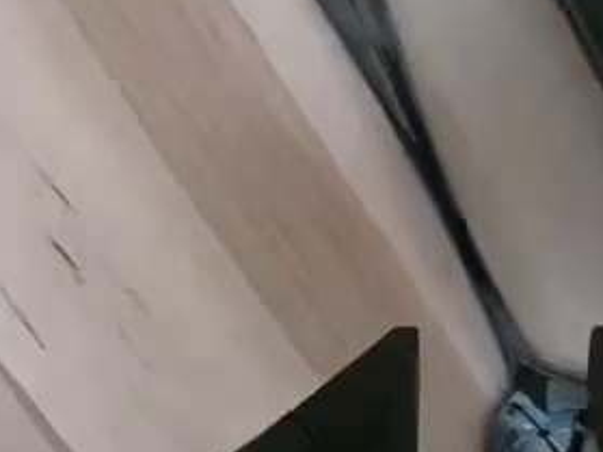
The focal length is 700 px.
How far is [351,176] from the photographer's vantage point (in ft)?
0.462

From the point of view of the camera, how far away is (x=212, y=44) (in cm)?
14.0

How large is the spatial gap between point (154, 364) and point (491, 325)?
7.4cm

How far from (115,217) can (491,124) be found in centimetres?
7.9

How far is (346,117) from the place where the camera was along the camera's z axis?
13.8 centimetres

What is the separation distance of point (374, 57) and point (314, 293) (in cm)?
5.0

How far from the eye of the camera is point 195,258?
0.153 m

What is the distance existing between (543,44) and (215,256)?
0.079 m

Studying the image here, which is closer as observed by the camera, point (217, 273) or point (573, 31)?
point (573, 31)

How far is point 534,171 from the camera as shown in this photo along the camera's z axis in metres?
0.132

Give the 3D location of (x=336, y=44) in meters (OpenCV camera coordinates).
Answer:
(0.007, -0.035, 0.135)

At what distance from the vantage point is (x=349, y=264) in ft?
0.477

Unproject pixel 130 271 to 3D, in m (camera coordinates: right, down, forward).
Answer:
(-0.035, 0.010, 0.157)

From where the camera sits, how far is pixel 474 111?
132 millimetres

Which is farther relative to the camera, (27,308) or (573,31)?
(27,308)

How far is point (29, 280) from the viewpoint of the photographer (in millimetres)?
162

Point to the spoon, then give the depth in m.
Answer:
[387, 76], 0.134 m
